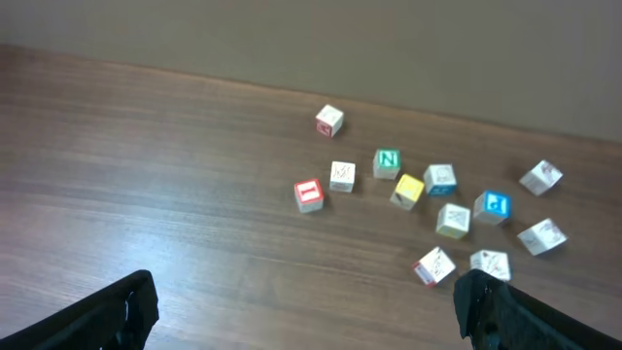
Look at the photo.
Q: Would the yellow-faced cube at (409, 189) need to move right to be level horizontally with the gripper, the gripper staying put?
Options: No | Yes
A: No
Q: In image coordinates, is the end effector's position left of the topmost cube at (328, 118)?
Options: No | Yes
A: Yes
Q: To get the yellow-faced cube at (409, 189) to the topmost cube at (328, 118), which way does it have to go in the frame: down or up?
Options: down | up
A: up
